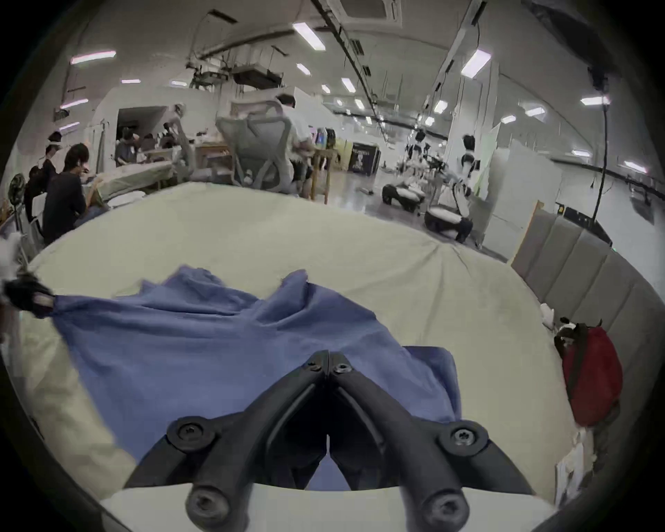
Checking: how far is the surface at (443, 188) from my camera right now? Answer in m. Around 3.02 meters.
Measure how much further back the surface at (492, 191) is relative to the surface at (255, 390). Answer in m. Around 2.06 meters.
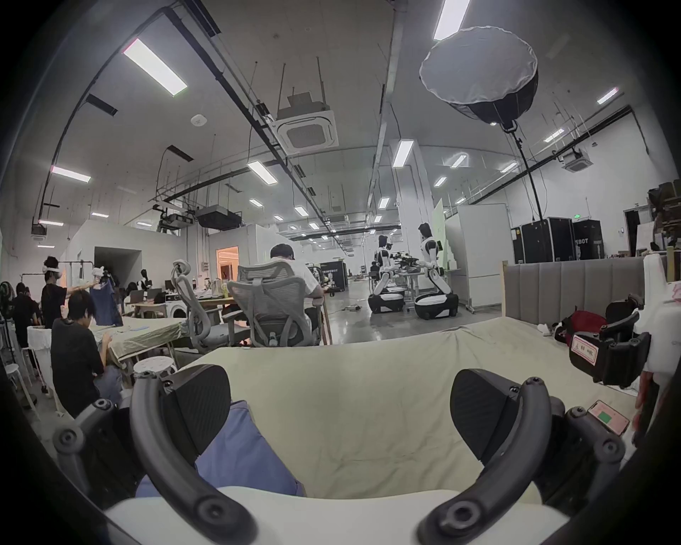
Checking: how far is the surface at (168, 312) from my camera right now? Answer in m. Around 2.11 meters.
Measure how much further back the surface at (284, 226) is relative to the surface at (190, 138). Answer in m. Around 4.54 meters.
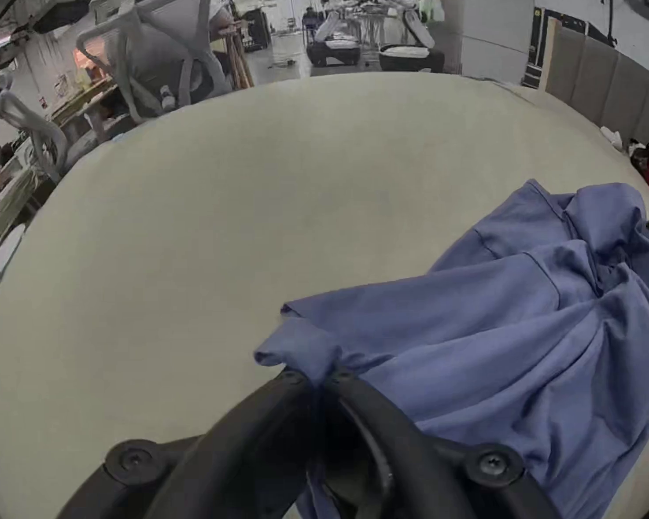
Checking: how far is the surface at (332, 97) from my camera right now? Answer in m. Around 0.49 meters.
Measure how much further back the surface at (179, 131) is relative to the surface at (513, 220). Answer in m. Around 0.29 meters.
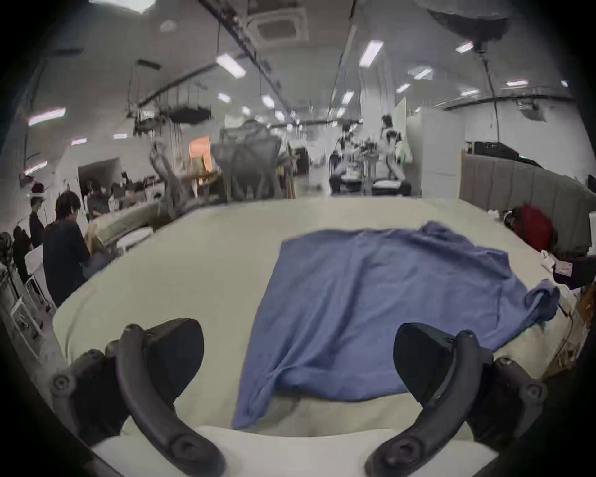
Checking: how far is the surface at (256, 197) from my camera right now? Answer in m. Around 1.32 meters.
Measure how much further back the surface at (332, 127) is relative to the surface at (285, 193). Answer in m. Around 4.74 meters.
